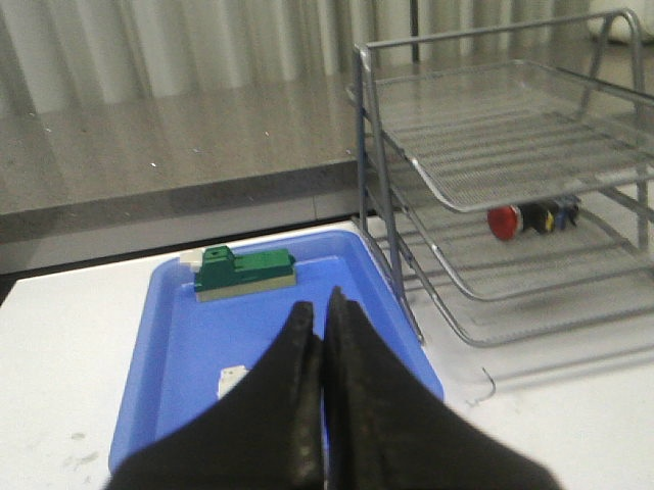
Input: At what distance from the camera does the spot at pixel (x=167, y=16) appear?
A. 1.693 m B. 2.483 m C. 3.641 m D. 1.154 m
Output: D
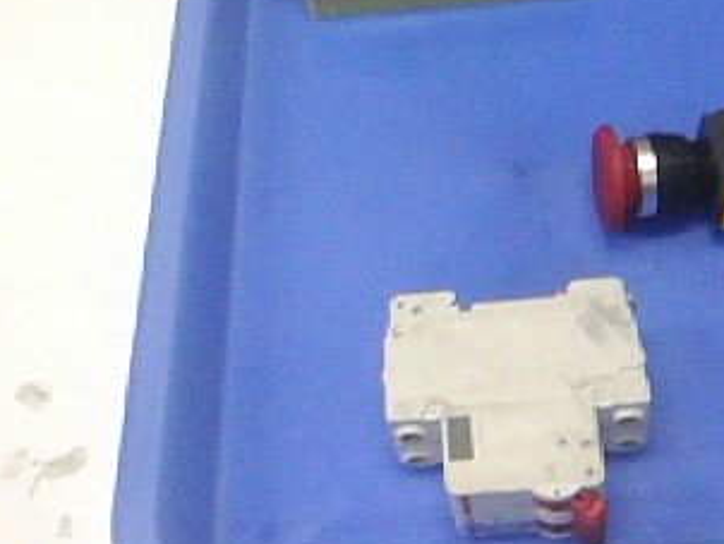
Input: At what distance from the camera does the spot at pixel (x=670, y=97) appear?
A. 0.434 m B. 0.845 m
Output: A
